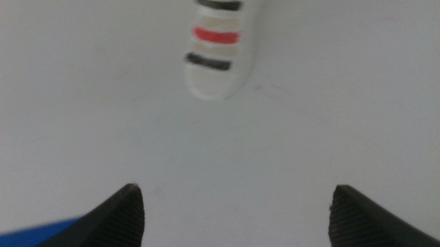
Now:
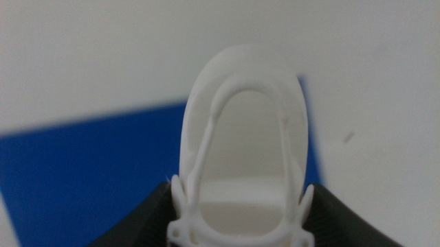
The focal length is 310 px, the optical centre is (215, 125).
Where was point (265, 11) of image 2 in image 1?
[104, 160]
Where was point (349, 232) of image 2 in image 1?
on the gripper
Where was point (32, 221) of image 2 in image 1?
out of view
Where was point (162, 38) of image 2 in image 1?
[51, 176]
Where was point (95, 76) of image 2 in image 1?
[18, 198]
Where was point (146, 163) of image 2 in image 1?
out of view
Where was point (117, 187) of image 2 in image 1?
out of view
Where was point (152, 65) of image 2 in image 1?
[44, 192]
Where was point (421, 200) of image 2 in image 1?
out of view
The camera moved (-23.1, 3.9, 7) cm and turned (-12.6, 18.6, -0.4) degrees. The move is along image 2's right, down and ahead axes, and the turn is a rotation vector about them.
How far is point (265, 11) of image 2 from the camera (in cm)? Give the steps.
Same point in image 1: (104, 160)
Lens distortion: small
With the camera's turn undone = (104, 160) rotated by (12.6, -18.6, 0.4) degrees = (-30, 90)
Shift in x = -30 - 265 = -295 px
Pixels from centre = -30 - 215 = -245 px
Depth = (focal length * move right - pixels from centre * move ahead) / shift = (310 * (-23.1) - (-245) * 7) / (-295) = (-7161 - (-1715)) / (-295) = -5446 / (-295) = 18.5 cm
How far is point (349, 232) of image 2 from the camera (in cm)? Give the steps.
Same point in image 1: it moves with the camera, so can't triangulate
Depth by eye ≈ 8.2 cm
